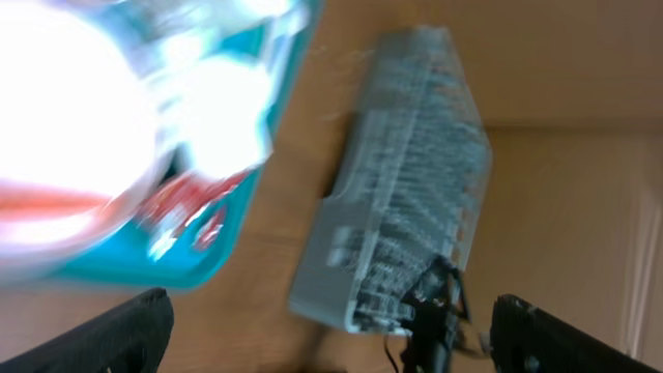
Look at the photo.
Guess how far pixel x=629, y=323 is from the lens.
about 73.2 cm

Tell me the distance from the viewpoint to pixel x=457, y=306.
about 48.1 cm

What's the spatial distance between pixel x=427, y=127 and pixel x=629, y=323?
about 62.5 cm

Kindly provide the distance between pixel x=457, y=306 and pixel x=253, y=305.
about 28.6 cm

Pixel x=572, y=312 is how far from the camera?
about 78.7 cm

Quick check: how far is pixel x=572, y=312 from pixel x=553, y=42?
about 61.0 cm

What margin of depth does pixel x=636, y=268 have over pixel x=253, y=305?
about 31.5 cm

